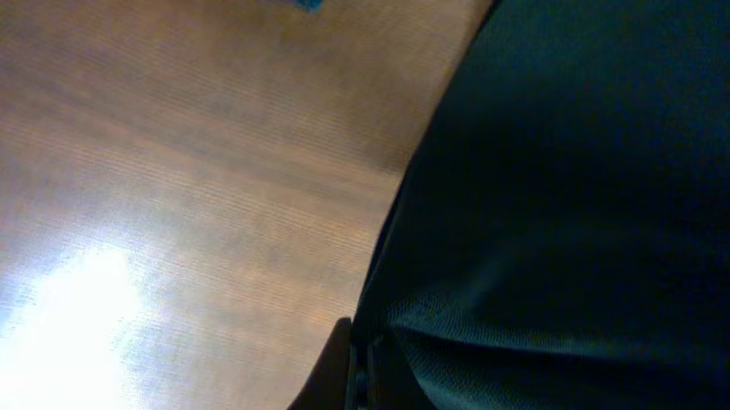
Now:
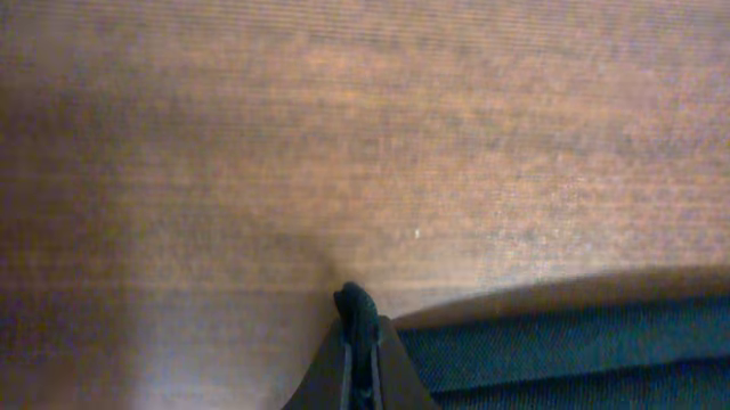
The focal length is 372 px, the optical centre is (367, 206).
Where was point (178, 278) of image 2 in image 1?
out of view
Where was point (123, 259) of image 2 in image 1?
out of view
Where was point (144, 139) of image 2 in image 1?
out of view
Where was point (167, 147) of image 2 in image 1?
out of view
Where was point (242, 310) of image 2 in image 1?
out of view
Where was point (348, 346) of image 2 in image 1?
on the gripper
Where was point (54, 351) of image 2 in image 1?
out of view
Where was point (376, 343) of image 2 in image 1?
on the gripper
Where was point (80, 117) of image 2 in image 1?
out of view
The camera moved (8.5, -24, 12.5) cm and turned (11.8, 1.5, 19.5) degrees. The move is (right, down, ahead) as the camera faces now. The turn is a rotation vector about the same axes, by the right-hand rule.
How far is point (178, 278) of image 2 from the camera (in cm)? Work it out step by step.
Match in image 1: out of view, so can't triangulate
Depth by eye ≈ 10.1 cm
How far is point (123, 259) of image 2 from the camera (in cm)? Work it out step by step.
Match in image 1: out of view, so can't triangulate
Depth by eye ≈ 10.0 cm
